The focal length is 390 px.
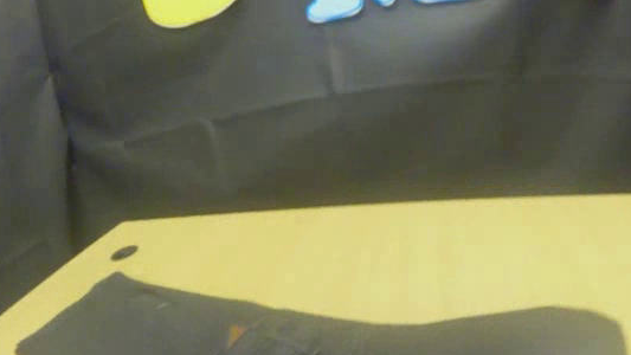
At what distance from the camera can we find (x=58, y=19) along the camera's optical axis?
821 mm

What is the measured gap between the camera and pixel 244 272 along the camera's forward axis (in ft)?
1.654

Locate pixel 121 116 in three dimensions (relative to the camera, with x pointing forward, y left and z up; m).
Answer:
(0.845, 0.469, 0.189)

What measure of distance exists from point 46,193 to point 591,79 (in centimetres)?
141.3

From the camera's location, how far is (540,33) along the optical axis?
517 millimetres

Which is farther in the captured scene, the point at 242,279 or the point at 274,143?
the point at 274,143

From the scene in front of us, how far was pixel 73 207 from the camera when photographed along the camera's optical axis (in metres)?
1.016

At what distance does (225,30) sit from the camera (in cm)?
68.3

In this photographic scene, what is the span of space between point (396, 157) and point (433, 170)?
0.071m

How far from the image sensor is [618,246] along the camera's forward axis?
396mm

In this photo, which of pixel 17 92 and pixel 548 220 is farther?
pixel 17 92

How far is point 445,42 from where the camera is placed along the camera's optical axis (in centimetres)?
56.7

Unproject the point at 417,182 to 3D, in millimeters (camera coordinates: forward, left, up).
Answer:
(657, -179, -7)

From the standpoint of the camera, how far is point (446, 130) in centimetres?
61.4

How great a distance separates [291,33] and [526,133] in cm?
44.5

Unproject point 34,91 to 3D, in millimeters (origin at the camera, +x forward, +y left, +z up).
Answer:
(910, 836, 349)

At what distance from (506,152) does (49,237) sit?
4.152ft

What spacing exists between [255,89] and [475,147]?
412mm

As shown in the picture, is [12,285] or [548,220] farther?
[12,285]

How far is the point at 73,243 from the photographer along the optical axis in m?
1.052

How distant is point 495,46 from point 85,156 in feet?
3.346
